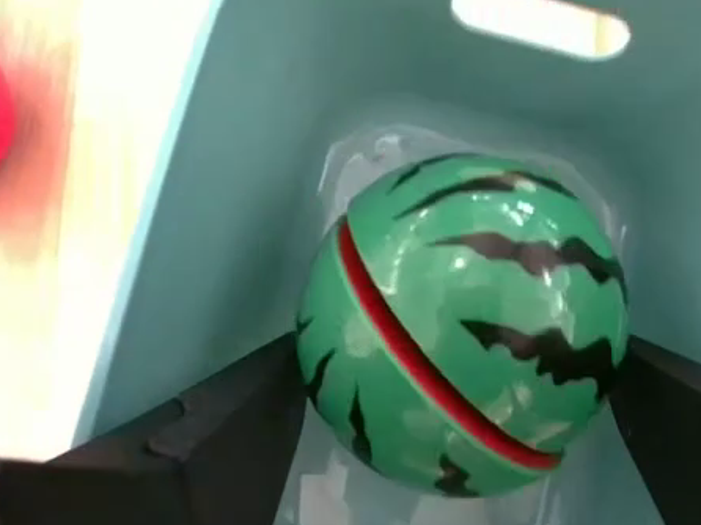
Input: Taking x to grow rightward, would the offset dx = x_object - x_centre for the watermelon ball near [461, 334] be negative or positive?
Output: Positive
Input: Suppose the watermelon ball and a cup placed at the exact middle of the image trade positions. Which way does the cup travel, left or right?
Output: Right
